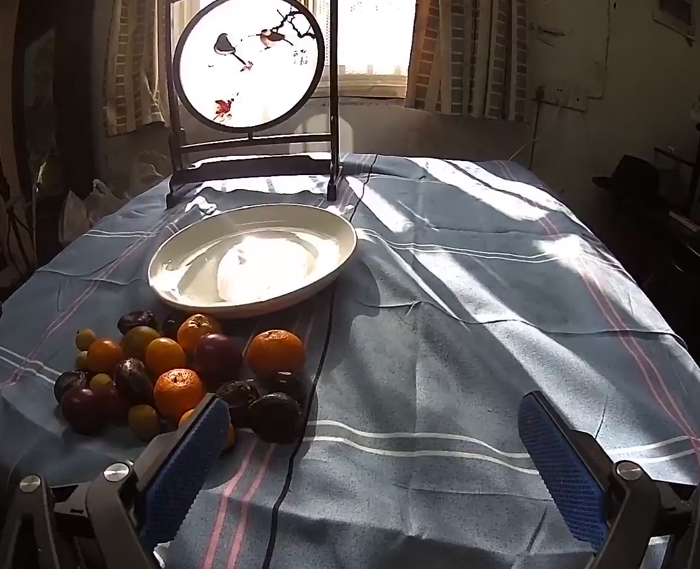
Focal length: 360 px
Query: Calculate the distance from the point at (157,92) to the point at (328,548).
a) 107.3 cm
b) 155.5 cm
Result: b
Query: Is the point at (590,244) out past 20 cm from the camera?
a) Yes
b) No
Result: a
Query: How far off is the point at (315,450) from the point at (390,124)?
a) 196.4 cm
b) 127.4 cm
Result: b
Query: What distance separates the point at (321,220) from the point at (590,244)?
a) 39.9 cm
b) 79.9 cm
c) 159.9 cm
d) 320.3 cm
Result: a
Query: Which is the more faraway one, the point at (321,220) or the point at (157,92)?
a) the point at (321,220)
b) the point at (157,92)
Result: b
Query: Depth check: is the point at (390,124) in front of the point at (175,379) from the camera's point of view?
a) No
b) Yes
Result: a
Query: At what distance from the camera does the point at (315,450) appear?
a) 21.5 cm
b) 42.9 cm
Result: a
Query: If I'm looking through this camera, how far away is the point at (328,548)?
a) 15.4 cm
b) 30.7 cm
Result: a
